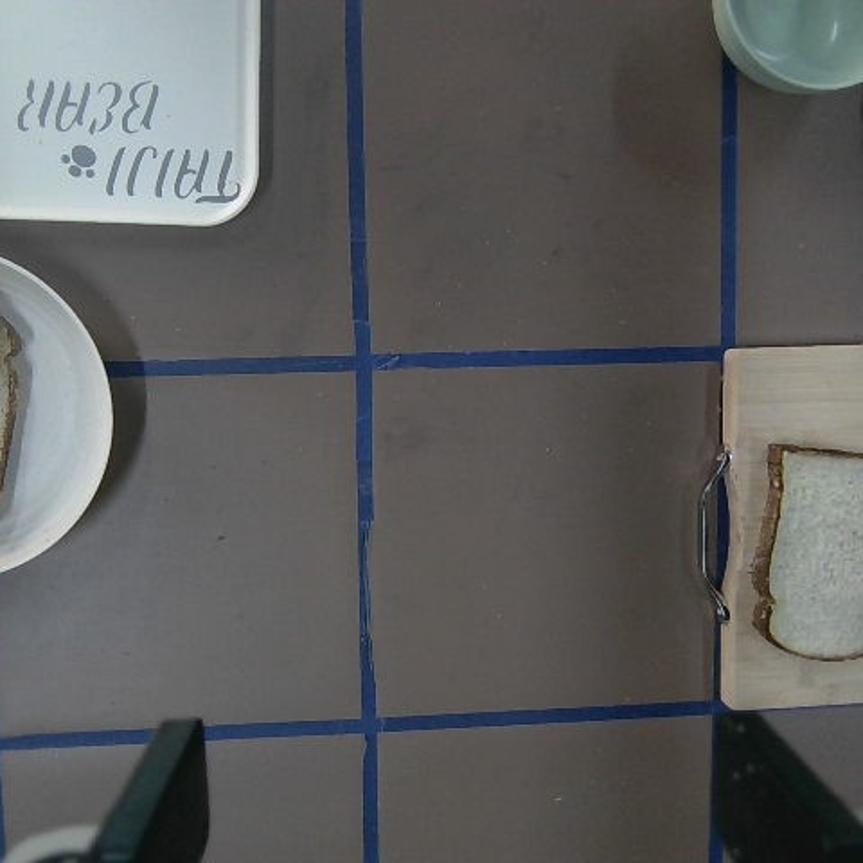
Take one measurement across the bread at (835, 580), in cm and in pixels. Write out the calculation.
Actual size ≈ 13.3 cm
Opposite edges: (826, 658), (852, 453)
Size in the image = √((852 − 826)² + (658 − 453)²) = 207 px
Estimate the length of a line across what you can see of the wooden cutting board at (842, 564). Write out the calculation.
Actual size ≈ 23.7 cm
Opposite edges: (842, 347), (842, 703)
Size in the image = 703 − 347 = 356 px
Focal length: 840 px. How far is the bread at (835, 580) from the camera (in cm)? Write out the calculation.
Distance from the camera = focal length × actual size / size in the image = 840 × 13.3 / 207 = 54.0 cm
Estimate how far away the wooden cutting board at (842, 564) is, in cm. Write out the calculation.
Distance from the camera = focal length × actual size / size in the image = 840 × 23.7 / 356 = 55.9 cm
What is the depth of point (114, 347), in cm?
51.8
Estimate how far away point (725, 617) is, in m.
0.55
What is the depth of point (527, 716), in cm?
55.4
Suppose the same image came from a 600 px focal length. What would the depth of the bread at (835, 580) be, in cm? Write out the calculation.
Distance from the camera = focal length × actual size / size in the image = 600 × 13.3 / 207 = 38.6 cm
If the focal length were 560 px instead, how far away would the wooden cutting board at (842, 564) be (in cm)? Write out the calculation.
Distance from the camera = focal length × actual size / size in the image = 560 × 23.7 / 356 = 37.3 cm
